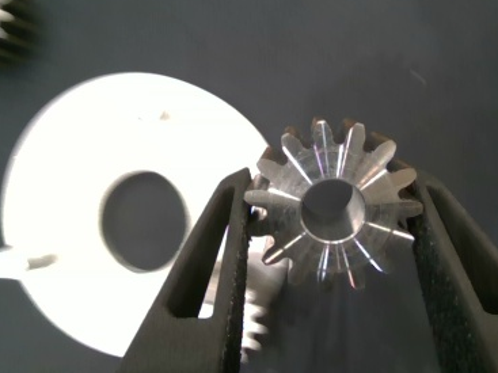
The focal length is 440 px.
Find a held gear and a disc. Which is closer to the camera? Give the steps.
Held gear: pixel (335, 216), depth ≈ 11.2 cm
Disc: pixel (68, 251), depth ≈ 21.3 cm
Compare the depths: 11.2 < 21.3
Answer: held gear
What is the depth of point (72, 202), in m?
0.21
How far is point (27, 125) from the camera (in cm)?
22.1
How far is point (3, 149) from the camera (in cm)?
22.4
